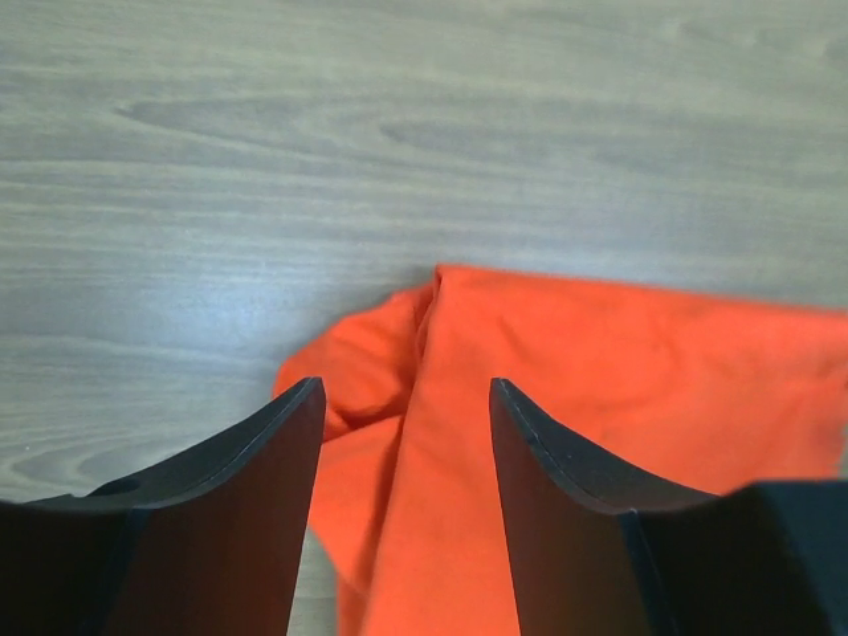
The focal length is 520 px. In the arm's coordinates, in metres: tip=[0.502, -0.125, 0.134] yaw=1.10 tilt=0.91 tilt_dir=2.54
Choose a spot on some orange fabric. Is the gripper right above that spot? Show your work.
Orange fabric: pixel (720, 394)
Where the gripper would land: (378, 369)
Error right in the image ≈ 0.175 m
Error up in the image ≈ -0.014 m
Image right, in the arm's axes = (cos(yaw), sin(yaw)) = (cos(1.10), sin(1.10)) = (0.454, 0.891)
Image up, in the arm's axes = (-sin(yaw), cos(yaw)) = (-0.891, 0.454)
Move = error right × image right + error up × image up = 0.175 × (0.454, 0.891) + (-0.014) × (-0.891, 0.454) = (0.092, 0.150) m
Goal = tip + move = (0.502, -0.125) + (0.092, 0.150) = (0.594, 0.025) m
Distance to move = √(0.092² + 0.150²) = 0.176 m
Lined up (within 0.02 m)? 0.176 ≥ 0.02, so no
